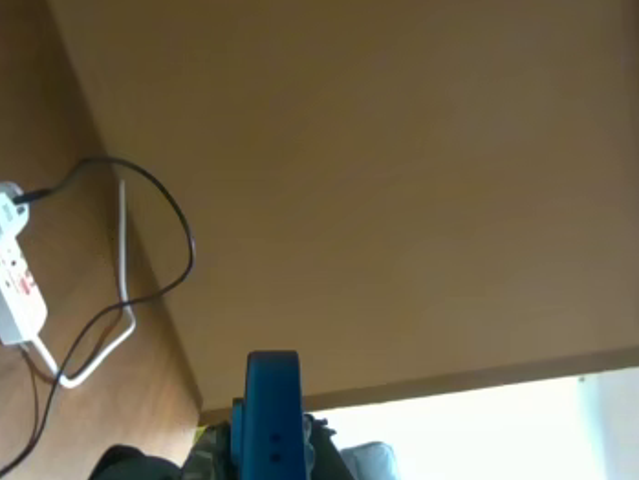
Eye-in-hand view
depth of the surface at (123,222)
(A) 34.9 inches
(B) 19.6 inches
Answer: A
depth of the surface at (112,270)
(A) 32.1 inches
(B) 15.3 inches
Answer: A
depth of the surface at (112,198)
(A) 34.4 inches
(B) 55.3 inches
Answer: A
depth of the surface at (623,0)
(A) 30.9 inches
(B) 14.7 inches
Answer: A
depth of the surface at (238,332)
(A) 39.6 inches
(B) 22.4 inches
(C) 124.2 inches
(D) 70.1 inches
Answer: A
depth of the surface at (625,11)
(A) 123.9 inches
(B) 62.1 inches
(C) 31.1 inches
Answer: C
